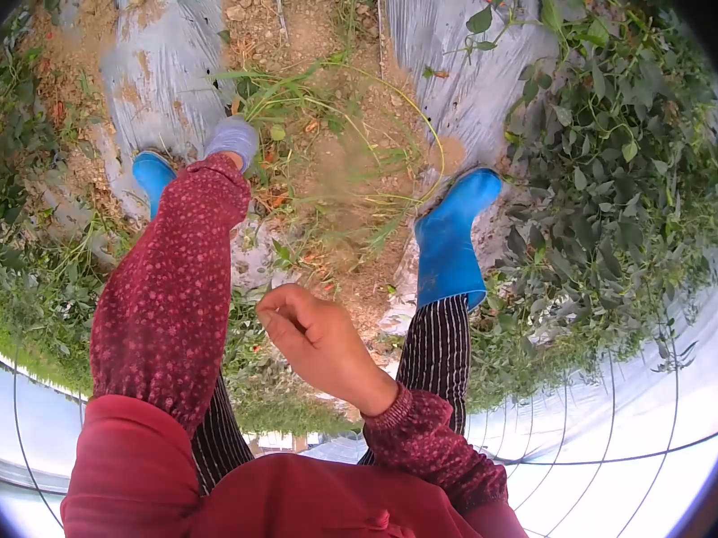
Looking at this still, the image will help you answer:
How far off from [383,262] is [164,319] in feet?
2.210

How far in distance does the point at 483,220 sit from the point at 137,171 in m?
0.724

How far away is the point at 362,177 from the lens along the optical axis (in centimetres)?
52.8

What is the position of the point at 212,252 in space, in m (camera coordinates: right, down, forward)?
(-0.129, -0.015, 0.219)

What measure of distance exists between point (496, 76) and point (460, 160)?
0.607ft

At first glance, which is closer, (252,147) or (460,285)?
(252,147)

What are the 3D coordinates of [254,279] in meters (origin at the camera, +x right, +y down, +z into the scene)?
(-0.285, 0.030, 0.714)

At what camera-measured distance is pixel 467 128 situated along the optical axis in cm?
41.0

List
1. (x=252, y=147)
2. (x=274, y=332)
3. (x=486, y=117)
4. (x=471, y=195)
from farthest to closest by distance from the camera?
(x=471, y=195) > (x=486, y=117) > (x=252, y=147) > (x=274, y=332)

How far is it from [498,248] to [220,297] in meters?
0.687

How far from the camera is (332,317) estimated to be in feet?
0.716

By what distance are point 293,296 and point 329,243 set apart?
57.4 cm

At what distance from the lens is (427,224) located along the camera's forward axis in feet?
1.786

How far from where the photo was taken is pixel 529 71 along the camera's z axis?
290 mm

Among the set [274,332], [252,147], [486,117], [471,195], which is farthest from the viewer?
[471,195]

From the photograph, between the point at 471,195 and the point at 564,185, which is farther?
the point at 471,195

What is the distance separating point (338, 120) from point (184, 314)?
416 mm

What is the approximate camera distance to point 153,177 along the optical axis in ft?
1.259

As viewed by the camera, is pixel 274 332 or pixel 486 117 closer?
pixel 274 332

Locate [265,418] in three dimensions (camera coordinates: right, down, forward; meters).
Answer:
(-0.808, 1.327, 2.068)

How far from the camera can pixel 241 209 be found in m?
0.318

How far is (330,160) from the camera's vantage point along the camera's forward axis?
50.3 cm

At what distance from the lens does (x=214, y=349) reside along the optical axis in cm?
19.7
